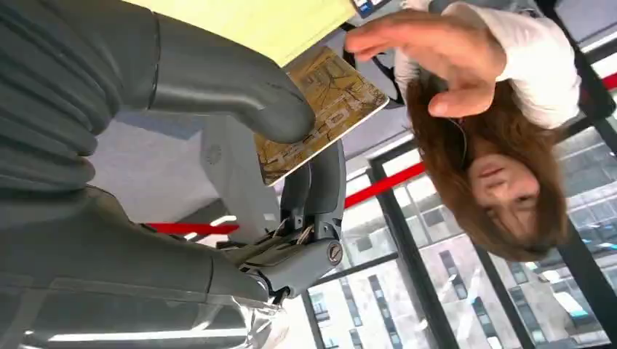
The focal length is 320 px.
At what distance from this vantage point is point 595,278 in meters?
2.510

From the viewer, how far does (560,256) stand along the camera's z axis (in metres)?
2.709

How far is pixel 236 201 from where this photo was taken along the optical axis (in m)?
1.290

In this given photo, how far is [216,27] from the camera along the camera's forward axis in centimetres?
50.1
